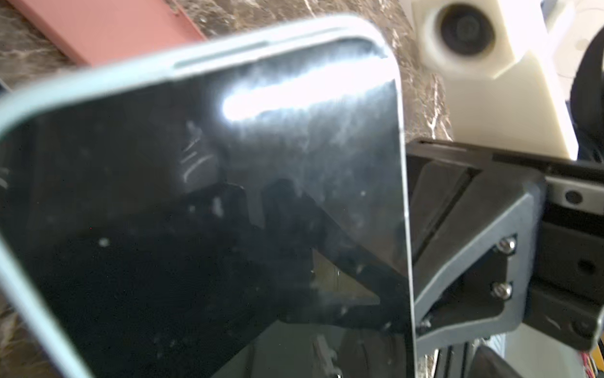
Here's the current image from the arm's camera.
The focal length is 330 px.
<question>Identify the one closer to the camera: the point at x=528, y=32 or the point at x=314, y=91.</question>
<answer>The point at x=314, y=91 is the nearer one.</answer>
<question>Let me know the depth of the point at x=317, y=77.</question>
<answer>About 0.057 metres.</answer>
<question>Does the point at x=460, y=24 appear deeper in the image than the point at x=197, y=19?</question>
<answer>No.</answer>
